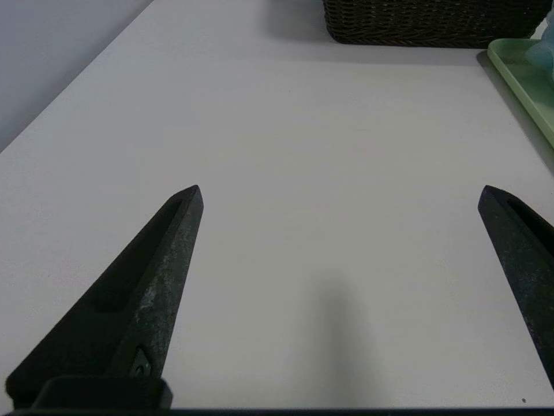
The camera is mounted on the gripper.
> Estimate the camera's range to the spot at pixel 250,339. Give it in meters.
0.18 m.
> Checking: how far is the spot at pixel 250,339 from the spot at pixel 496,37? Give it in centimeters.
42 cm.
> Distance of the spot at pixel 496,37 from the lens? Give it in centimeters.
40 cm.
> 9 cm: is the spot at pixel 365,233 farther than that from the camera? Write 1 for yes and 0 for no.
1
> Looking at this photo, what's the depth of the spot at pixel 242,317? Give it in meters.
0.19 m.
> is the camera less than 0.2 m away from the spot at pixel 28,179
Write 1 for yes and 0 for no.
0
